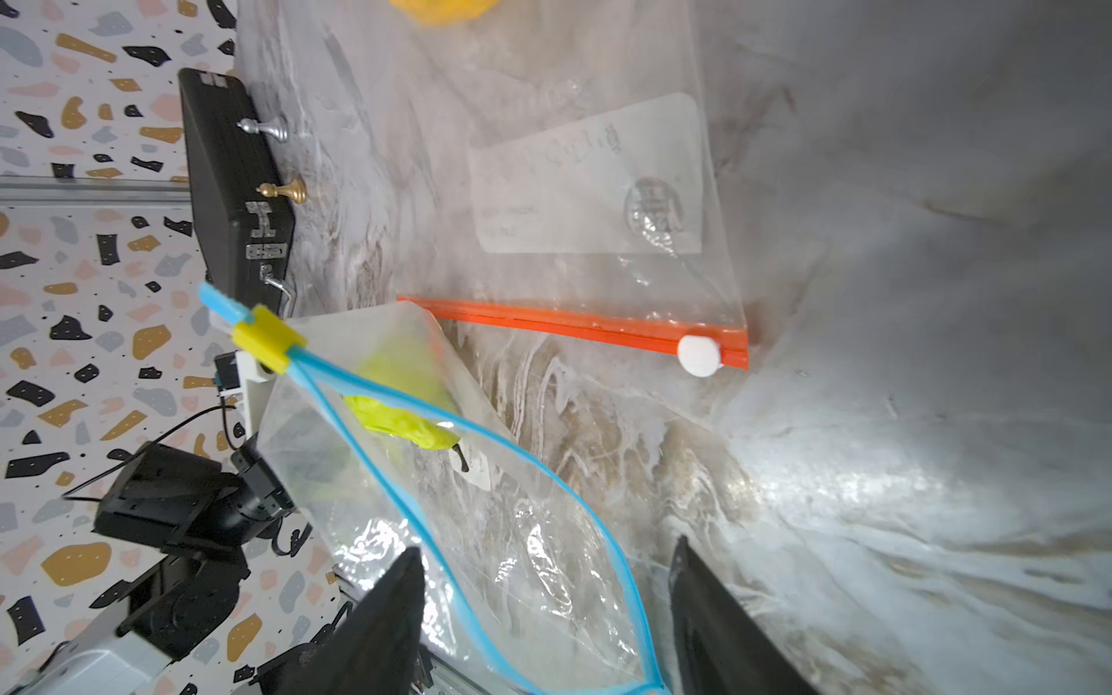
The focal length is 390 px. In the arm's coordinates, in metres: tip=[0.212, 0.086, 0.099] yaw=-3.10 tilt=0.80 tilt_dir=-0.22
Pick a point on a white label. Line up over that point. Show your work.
White label: pixel (592, 186)
Going straight down, the gripper lands at: (708, 434)
Error right in the picture ≈ -0.060 m
Error up in the picture ≈ 0.091 m
Picture right, in the arm's axes = (cos(yaw), sin(yaw)) = (cos(-3.10), sin(-3.10)) = (-0.999, -0.042)
Picture up, in the arm's axes = (-sin(yaw), cos(yaw)) = (0.042, -0.999)
Move = error right × picture right + error up × picture up = -0.060 × (-0.999, -0.042) + 0.091 × (0.042, -0.999) = (0.064, -0.088) m
New position = tip + move = (0.212, 0.086) + (0.064, -0.088) = (0.276, -0.002) m
Distance to move = √(0.064² + (-0.088)²) = 0.109 m
Lined up before moving (within 0.02 m)? 0.109 ≥ 0.02, so no
